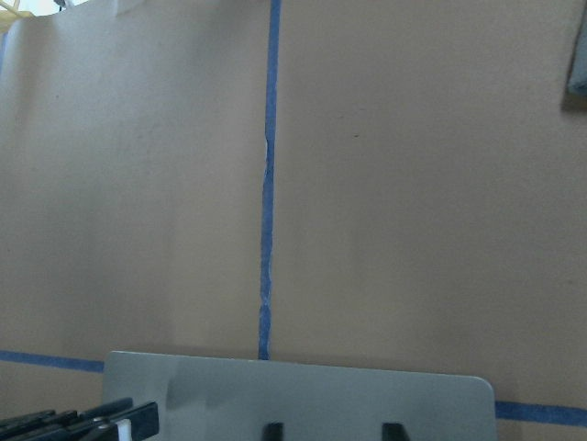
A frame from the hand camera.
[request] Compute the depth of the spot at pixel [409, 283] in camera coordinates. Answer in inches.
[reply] 11.4 in
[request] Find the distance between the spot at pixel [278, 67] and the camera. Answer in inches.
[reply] 14.5 in
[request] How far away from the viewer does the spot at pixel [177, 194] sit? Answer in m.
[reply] 0.388 m
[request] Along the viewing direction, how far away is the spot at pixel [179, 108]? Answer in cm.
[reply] 40.8 cm
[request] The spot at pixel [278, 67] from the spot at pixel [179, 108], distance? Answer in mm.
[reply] 107 mm
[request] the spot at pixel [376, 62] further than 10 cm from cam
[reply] Yes
